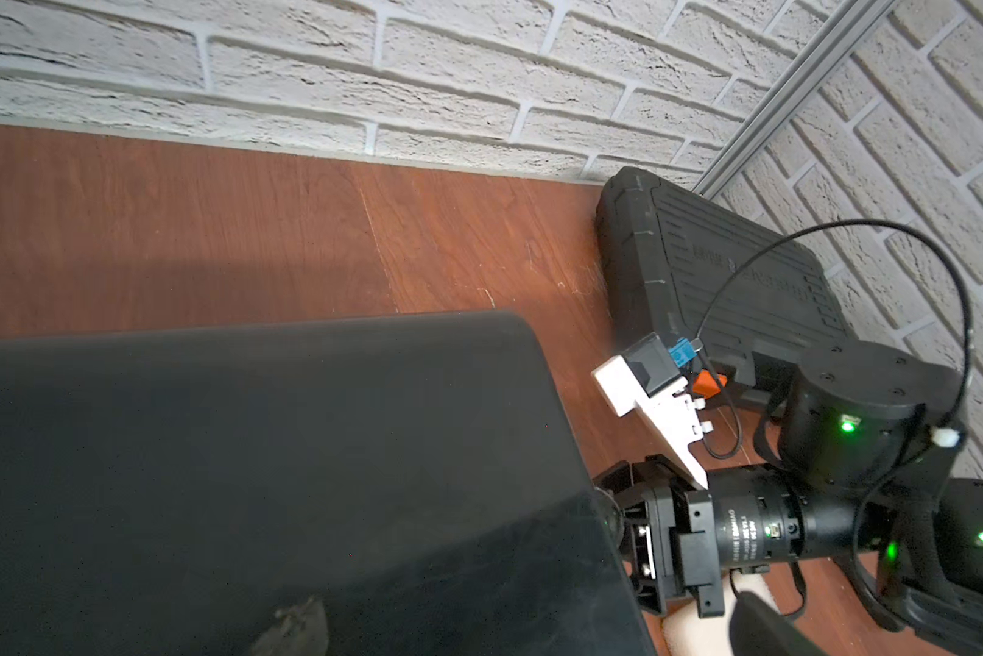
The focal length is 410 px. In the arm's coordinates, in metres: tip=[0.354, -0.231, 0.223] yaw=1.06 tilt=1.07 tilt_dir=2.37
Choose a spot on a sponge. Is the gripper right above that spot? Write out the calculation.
Sponge: at (697, 639)
Where the gripper would land: (490, 613)
Offset right in the picture ≈ 0.229 m
Offset up in the picture ≈ -0.005 m
Picture right, in the arm's axes = (cos(yaw), sin(yaw)) = (cos(1.06), sin(1.06)) = (0.489, 0.872)
Picture up, in the arm's axes = (-sin(yaw), cos(yaw)) = (-0.872, 0.489)
Move = offset right × picture right + offset up × picture up = 0.229 × (0.489, 0.872) + (-0.005) × (-0.872, 0.489) = (0.116, 0.197) m
Goal = tip + move = (0.354, -0.231) + (0.116, 0.197) = (0.470, -0.034) m
Distance to move = √(0.116² + 0.197²) = 0.229 m
Lined up (within 0.02 m)? 0.229 ≥ 0.02, so no
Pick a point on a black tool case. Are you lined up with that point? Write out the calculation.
Black tool case: at (672, 242)
Where the gripper would land: (490, 613)
Offset right in the picture ≈ 0.231 m
Offset up in the picture ≈ 0.348 m
Picture right, in the arm's axes = (cos(yaw), sin(yaw)) = (cos(1.06), sin(1.06)) = (0.489, 0.872)
Picture up, in the arm's axes = (-sin(yaw), cos(yaw)) = (-0.872, 0.489)
Move = offset right × picture right + offset up × picture up = 0.231 × (0.489, 0.872) + 0.348 × (-0.872, 0.489) = (-0.190, 0.372) m
Goal = tip + move = (0.354, -0.231) + (-0.190, 0.372) = (0.164, 0.141) m
Distance to move = √((-0.190)² + 0.372²) = 0.418 m
Lined up (within 0.02 m)? 0.418 ≥ 0.02, so no
